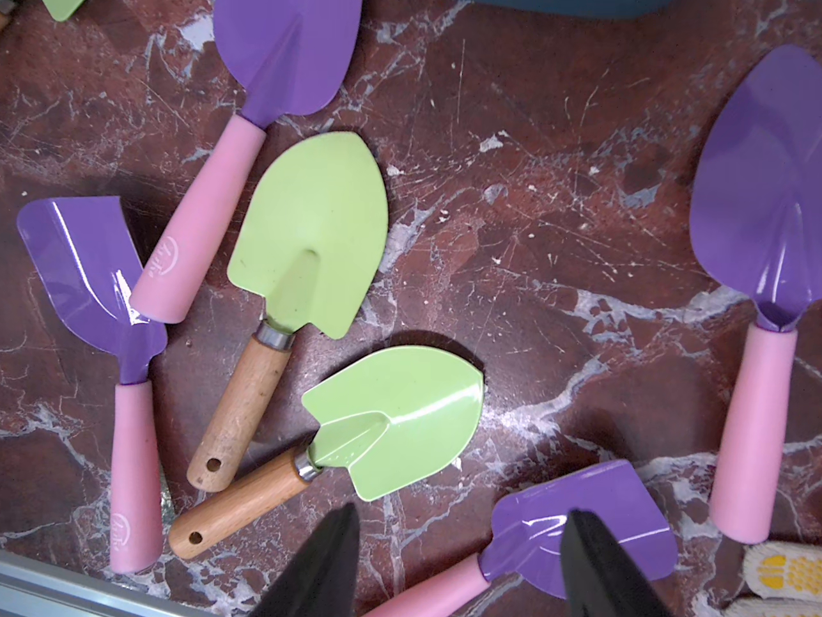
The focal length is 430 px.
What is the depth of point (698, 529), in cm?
23.6
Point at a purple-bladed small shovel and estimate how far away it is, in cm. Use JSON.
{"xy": [286, 16], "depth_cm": 20.7}
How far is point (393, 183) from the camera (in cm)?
22.2
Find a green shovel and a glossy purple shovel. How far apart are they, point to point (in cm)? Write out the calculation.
Green shovel: pixel (397, 408), depth ≈ 24.3 cm
Glossy purple shovel: pixel (73, 229), depth ≈ 22.7 cm
Difference across the image ≈ 19.2 cm
Depth difference = 24.3 - 22.7 = 1.6 cm
Distance = sqrt(difference across the image^2 + depth difference^2) = sqrt(19.2^2 + 1.6^2) = 19.3 cm
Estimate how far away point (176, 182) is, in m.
0.237
